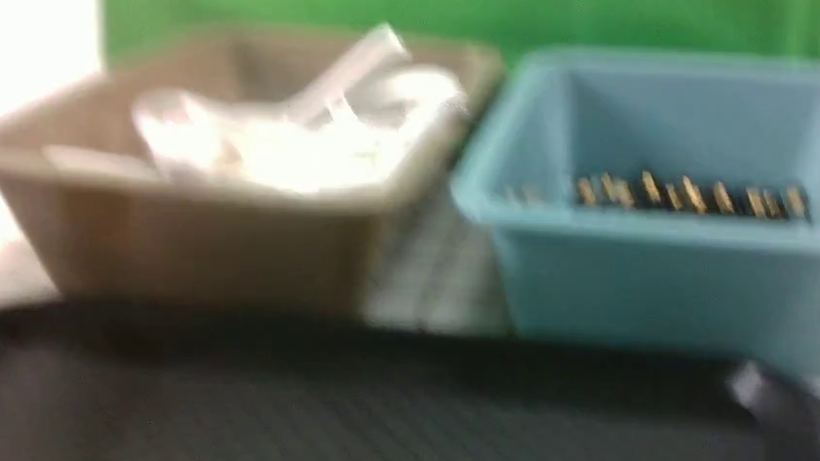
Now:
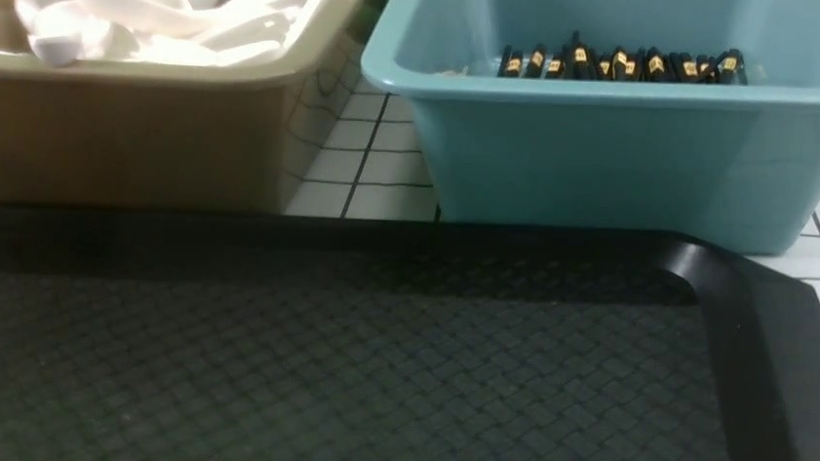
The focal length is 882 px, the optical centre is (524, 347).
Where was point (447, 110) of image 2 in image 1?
[524, 230]
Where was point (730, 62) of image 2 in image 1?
[795, 198]
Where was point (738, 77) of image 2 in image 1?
[802, 213]
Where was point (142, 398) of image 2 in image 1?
out of view
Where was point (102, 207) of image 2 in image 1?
[197, 303]
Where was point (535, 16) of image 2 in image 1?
[607, 146]
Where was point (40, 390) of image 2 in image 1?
out of view
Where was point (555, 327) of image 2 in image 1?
[615, 440]
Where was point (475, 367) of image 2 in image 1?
out of view
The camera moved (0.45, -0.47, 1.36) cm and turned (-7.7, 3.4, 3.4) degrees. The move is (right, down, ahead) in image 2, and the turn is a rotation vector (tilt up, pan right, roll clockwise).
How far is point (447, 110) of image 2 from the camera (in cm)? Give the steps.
Same point in image 1: (524, 230)
Lens distortion: small
Without the rotation = (524, 230) rotated by (7.7, -3.4, -3.4) degrees = (460, 108)
Shift in x = 460 − 447 = 13 px
Pixels from centre = 460 − 524 = -64 px
Depth = (focal length × move right − pixels from centre × move ahead) ÷ shift = (882 × 0.45 − (-64) × 1.36) ÷ 13 = (396.9 − (-87.04)) ÷ 13 = 483.94 ÷ 13 = 37.2 cm
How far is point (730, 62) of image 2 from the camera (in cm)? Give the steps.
Same point in image 1: (795, 198)
Lens distortion: small
Without the rotation = (795, 198) rotated by (7.7, -3.4, -3.4) degrees = (734, 61)
Shift in x = 734 − 730 = 4 px, too small to triangulate
Depth by eye ≈ 56.4 cm
